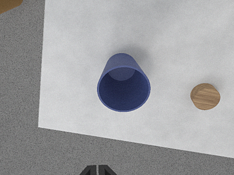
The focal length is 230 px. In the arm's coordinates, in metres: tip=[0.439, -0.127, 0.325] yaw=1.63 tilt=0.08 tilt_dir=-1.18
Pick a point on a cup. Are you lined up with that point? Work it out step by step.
Cup: at (123, 84)
Going straight down, the gripper lands at: (107, 19)
Error right in the image ≈ 0.031 m
Error up in the image ≈ -0.121 m
Image right, in the arm's axes = (cos(yaw), sin(yaw)) = (cos(1.63), sin(1.63)) = (-0.059, 0.998)
Image up, in the arm's axes = (-sin(yaw), cos(yaw)) = (-0.998, -0.059)
Move = error right × image right + error up × image up = 0.031 × (-0.059, 0.998) + (-0.121) × (-0.998, -0.059) = (0.119, 0.038) m
Target = tip + move = (0.439, -0.127) + (0.119, 0.038) = (0.558, -0.089) m
Length of the move = √(0.119² + 0.038²) = 0.125 m
Lined up (within 0.02 m)? 0.125 ≥ 0.02, so no
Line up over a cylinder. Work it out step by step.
Cylinder: at (205, 96)
Going straight down, the gripper lands at: (107, 19)
Error right in the image ≈ 0.185 m
Error up in the image ≈ -0.144 m
Image right, in the arm's axes = (cos(yaw), sin(yaw)) = (cos(1.63), sin(1.63)) = (-0.059, 0.998)
Image up, in the arm's axes = (-sin(yaw), cos(yaw)) = (-0.998, -0.059)
Move = error right × image right + error up × image up = 0.185 × (-0.059, 0.998) + (-0.144) × (-0.998, -0.059) = (0.133, 0.193) m
Target = tip + move = (0.439, -0.127) + (0.133, 0.193) = (0.572, 0.066) m
Length of the move = √(0.133² + 0.193²) = 0.234 m
Lined up to begin with (within 0.02 m)? 0.234 ≥ 0.02, so no
